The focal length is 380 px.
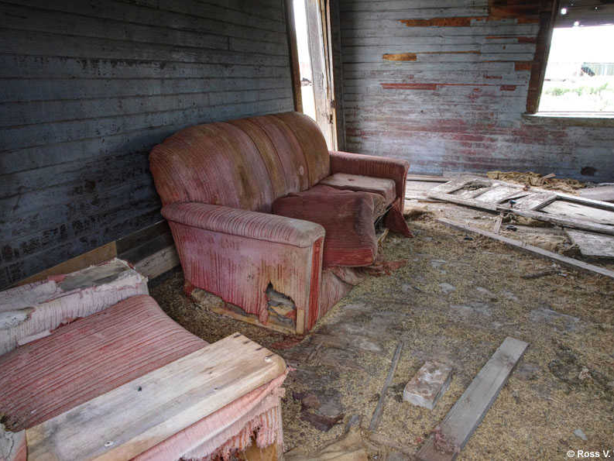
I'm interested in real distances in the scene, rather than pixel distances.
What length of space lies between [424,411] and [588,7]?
4.55 metres

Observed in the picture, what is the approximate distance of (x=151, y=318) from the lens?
1.29 m

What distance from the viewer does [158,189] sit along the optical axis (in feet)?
6.79

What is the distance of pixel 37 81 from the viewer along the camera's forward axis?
5.78ft

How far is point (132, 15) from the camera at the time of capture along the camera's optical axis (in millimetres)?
2169

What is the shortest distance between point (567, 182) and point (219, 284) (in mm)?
4245

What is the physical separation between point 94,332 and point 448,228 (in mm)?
2845

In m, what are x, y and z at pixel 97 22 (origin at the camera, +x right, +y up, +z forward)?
(-1.07, 1.06, 1.99)

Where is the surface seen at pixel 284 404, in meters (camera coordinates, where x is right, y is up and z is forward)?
(-0.09, -0.72, 1.57)

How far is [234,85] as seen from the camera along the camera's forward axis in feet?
9.93

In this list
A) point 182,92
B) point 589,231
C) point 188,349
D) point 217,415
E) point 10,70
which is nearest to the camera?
point 217,415

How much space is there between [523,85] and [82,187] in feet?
15.1

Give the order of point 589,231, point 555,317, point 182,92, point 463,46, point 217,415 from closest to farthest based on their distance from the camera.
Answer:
point 217,415 → point 555,317 → point 182,92 → point 589,231 → point 463,46

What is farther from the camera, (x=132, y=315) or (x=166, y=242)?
(x=166, y=242)

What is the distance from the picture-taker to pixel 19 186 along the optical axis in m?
1.74

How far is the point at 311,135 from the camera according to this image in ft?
10.4

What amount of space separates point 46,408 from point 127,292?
517 millimetres

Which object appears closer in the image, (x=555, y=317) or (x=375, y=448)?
(x=375, y=448)

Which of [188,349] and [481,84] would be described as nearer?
[188,349]

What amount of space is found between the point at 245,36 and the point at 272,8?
1.91 feet

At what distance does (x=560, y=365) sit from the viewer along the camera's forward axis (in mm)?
1701

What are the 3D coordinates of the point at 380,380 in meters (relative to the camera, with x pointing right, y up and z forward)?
(0.33, -0.66, 1.67)

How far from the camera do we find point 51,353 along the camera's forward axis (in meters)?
1.15
